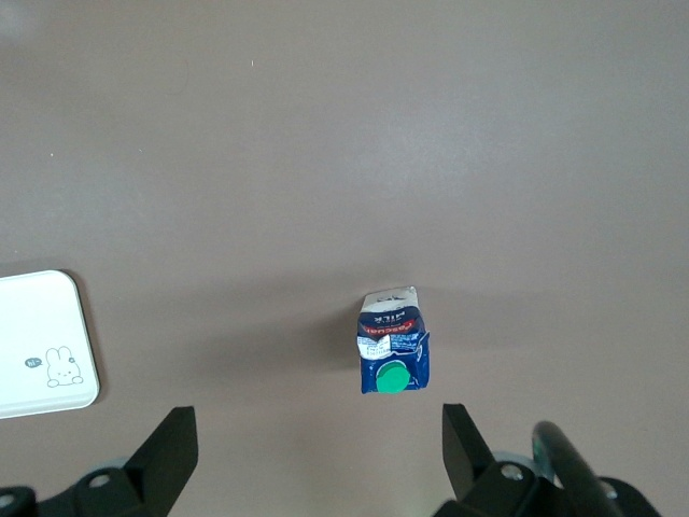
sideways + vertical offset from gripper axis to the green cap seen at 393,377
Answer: 5.9 cm right, then 8.3 cm down
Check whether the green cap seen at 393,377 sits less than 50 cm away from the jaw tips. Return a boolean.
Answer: true
